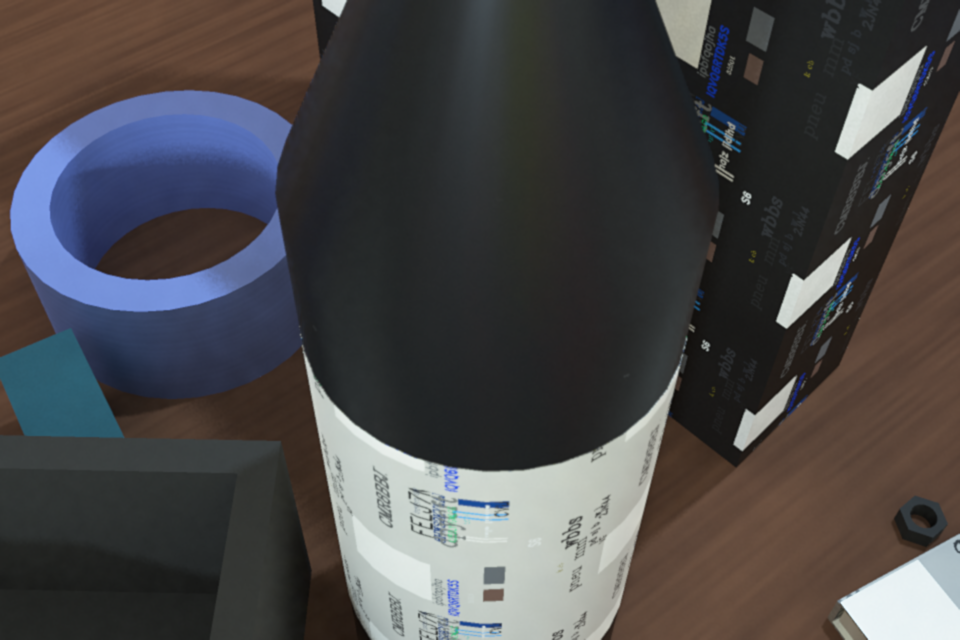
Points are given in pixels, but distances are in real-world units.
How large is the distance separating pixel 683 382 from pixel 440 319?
0.210 meters

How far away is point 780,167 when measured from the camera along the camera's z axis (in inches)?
11.22

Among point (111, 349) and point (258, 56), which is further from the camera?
point (258, 56)

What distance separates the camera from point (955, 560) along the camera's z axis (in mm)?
345

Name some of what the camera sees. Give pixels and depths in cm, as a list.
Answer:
- nut (927, 513): 36.6 cm

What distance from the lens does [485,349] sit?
177 millimetres

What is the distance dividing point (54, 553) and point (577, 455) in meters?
0.188

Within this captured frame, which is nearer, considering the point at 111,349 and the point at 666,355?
the point at 666,355

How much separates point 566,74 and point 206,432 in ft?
0.852

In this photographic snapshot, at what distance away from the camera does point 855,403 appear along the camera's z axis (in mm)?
395

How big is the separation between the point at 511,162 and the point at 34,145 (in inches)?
14.16

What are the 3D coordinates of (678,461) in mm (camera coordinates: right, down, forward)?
(65, 46, 380)

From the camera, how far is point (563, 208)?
0.167m

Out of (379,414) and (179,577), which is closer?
(379,414)

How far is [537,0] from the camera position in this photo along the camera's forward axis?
15.1 centimetres

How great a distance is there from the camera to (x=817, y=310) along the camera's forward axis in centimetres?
33.3

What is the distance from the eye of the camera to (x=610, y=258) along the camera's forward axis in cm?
17.4

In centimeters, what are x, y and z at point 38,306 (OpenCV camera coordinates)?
(-15.9, -0.5, 41.7)
